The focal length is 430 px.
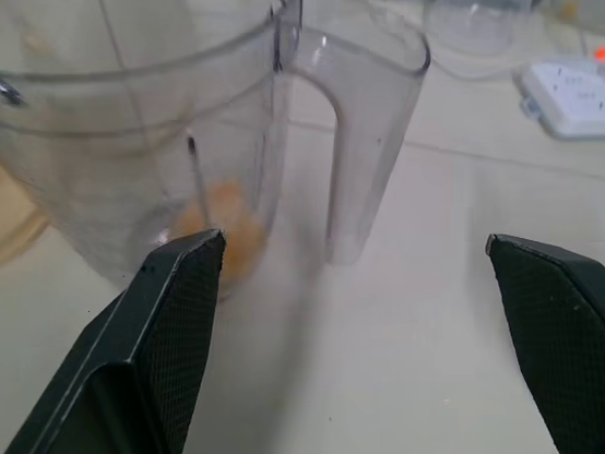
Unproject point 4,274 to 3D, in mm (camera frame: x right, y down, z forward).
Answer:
(-173, 28, 248)

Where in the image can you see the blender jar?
[135,104]

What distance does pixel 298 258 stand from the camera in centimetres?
26.5

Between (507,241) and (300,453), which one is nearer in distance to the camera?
(507,241)

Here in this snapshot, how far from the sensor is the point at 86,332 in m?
0.062

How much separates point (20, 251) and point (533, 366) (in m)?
0.277

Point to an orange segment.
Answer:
[239, 249]

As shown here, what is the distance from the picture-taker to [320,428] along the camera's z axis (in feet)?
0.690

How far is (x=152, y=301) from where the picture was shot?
65 mm

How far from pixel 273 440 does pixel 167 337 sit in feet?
0.534

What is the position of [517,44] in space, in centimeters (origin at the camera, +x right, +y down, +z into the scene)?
(22.6, -19.3, 45.6)

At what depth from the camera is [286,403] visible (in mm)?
216

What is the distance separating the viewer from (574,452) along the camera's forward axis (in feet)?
0.226

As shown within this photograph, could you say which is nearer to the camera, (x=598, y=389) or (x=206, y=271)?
(x=598, y=389)

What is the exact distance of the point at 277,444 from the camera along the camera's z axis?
20.4 cm

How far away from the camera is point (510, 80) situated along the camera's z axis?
41.8cm

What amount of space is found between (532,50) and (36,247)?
487 mm

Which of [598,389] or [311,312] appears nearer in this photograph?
[598,389]

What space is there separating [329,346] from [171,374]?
0.178 meters
